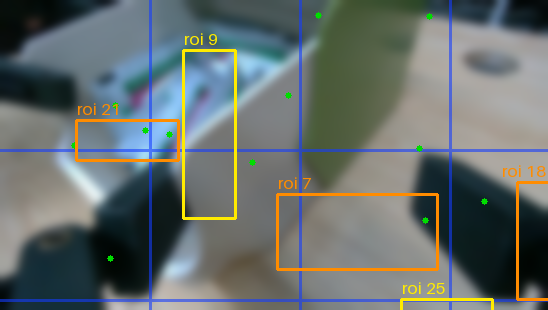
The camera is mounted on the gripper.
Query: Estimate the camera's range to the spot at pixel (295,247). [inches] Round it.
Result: 7
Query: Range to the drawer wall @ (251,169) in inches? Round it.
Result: 4
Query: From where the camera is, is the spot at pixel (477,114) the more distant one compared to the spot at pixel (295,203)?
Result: yes
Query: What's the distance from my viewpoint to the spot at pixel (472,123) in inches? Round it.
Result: 9
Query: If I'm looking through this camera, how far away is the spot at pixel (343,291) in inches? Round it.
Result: 6
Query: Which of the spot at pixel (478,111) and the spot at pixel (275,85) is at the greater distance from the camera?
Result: spot at pixel (478,111)
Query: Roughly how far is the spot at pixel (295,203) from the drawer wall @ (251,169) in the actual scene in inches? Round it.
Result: 3
